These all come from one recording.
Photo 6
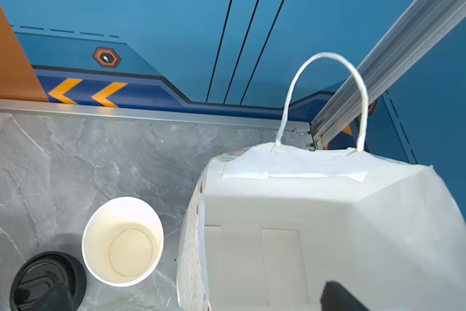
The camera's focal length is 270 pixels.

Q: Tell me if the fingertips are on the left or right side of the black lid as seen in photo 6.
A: right
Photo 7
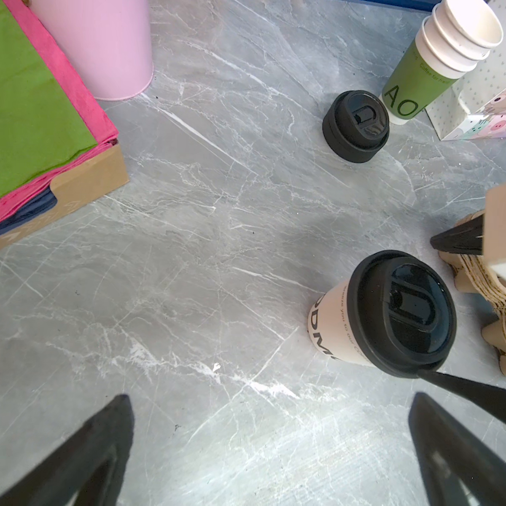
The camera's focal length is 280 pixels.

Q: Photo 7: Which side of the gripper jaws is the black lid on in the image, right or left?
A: right
